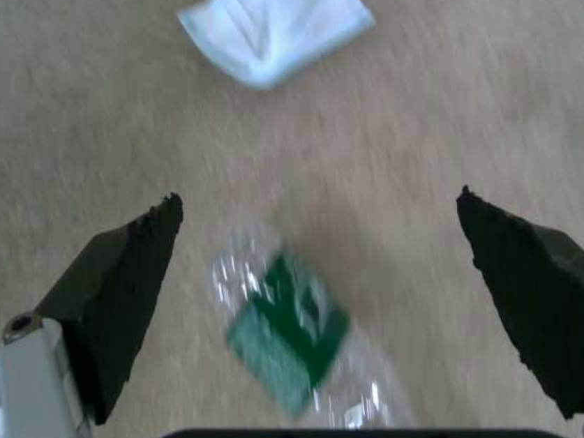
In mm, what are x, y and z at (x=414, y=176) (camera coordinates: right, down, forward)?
(87, -23, 240)

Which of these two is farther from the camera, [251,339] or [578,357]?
[251,339]

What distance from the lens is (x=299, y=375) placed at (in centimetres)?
18.0

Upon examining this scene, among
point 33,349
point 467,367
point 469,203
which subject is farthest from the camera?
point 467,367

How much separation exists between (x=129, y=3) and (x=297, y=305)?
229mm

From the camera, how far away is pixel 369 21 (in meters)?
0.25

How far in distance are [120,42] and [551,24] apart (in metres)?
0.33

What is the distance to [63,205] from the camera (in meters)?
0.26

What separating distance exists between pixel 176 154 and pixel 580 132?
0.969 ft

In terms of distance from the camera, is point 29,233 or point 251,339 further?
point 29,233

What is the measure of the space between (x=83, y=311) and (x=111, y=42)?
0.826ft

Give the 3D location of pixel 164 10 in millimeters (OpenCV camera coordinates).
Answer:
(-101, -124, 266)

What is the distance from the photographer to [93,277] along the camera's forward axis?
3.13 inches

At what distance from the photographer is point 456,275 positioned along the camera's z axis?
0.24 meters

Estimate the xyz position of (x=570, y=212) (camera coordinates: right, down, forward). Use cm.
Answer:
(19.7, -0.4, 23.8)

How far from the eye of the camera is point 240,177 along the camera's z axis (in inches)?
9.76

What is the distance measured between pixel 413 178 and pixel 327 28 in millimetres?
102

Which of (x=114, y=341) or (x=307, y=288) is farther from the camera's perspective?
(x=307, y=288)

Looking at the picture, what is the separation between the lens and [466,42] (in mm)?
241

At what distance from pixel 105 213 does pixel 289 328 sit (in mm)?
163

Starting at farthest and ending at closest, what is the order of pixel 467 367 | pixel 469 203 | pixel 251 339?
pixel 467 367 > pixel 251 339 > pixel 469 203

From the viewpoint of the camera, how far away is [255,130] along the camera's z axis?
249 mm

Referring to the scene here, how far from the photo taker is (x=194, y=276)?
248mm
